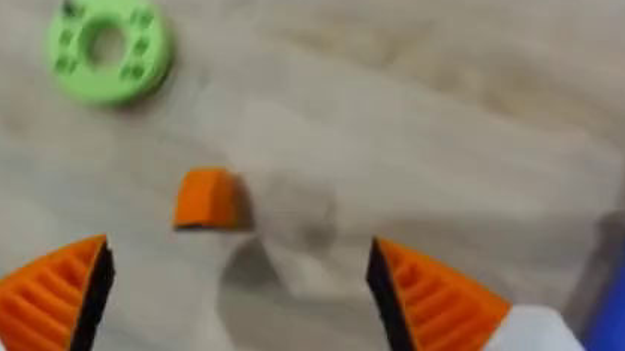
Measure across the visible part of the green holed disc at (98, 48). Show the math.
True span: about 8.6 cm
Opposite edges: (54, 70), (160, 18)
Apparent span = sqrt((160 - 54)^2 + (70 - 18)^2) = 118 px
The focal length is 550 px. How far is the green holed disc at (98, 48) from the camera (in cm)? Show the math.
Depth = focal length * true span / apparent span = 550 * 8.6 / 118 = 40.1 cm
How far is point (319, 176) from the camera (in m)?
0.374
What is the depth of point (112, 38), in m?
0.402
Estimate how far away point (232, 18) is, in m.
0.394
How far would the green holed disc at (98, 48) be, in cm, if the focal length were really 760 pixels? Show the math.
Depth = focal length * true span / apparent span = 760 * 8.6 / 118 = 55.4 cm
